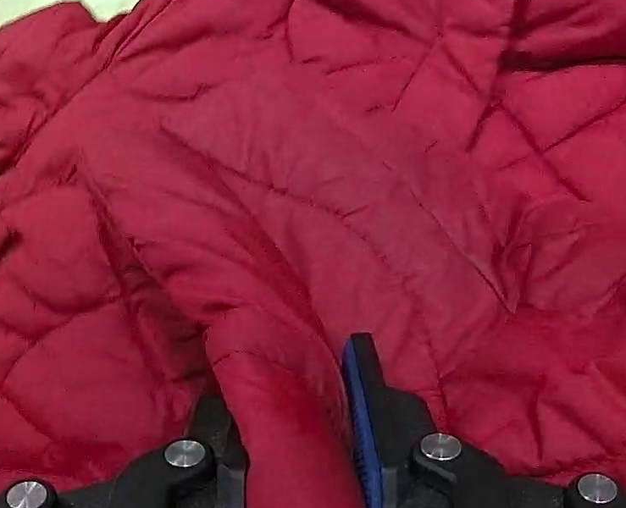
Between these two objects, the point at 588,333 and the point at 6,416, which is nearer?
the point at 588,333

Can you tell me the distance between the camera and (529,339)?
0.14 meters

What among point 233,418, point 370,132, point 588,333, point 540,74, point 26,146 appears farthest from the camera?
point 26,146

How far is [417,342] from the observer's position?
14.0 cm

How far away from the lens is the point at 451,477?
0.07 m

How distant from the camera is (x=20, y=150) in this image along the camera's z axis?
0.935ft

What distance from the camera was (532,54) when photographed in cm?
22.4

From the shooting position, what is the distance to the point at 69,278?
0.21 m

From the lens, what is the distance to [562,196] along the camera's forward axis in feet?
0.62

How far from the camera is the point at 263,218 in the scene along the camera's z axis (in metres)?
0.16

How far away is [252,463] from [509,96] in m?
0.21

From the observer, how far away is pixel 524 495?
6.9cm

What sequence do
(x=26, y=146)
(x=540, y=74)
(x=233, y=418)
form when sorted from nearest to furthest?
1. (x=233, y=418)
2. (x=540, y=74)
3. (x=26, y=146)

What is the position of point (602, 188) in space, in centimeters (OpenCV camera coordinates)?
(11.6, -2.4, 18.5)

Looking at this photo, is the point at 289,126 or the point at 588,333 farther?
the point at 289,126

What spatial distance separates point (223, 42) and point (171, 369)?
183 mm

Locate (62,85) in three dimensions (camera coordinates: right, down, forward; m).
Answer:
(-0.156, -0.103, 0.286)

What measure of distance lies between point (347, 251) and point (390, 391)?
0.06m

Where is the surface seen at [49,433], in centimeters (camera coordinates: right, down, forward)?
(-10.0, 7.1, 17.4)

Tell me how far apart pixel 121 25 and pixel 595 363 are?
0.31 meters

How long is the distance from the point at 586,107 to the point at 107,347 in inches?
9.15

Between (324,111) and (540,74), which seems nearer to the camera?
(324,111)
